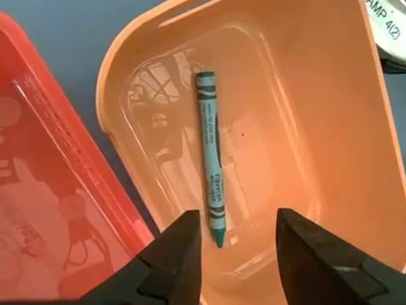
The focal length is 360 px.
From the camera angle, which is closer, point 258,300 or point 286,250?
point 286,250

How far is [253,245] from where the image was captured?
0.678ft

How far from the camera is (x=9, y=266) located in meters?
0.161

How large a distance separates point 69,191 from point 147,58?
0.070m

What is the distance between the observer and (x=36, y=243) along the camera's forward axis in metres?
0.164

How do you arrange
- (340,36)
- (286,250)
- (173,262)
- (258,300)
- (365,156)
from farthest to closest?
(258,300), (365,156), (340,36), (286,250), (173,262)

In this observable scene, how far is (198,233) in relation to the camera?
0.089m

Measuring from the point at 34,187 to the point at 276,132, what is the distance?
0.122 m

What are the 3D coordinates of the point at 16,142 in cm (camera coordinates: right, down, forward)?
(-7.9, -0.4, 15.4)

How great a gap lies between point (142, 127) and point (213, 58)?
0.156ft

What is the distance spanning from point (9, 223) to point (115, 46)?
3.99 inches

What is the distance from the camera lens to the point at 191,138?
18.0cm

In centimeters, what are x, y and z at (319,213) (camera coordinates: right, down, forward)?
(6.9, 3.6, 21.4)

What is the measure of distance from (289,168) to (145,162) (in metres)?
0.082

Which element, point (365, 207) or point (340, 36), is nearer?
point (340, 36)

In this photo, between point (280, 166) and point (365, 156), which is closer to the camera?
point (365, 156)

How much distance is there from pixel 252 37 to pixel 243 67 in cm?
1.5

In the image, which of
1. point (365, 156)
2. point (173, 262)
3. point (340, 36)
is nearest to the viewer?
point (173, 262)

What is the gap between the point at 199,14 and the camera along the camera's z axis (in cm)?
14.7

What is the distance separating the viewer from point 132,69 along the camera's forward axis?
0.164 meters

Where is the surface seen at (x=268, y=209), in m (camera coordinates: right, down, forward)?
(0.037, 0.032, 0.205)

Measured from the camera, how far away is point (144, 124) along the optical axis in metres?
0.171

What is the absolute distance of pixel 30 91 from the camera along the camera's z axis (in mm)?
152
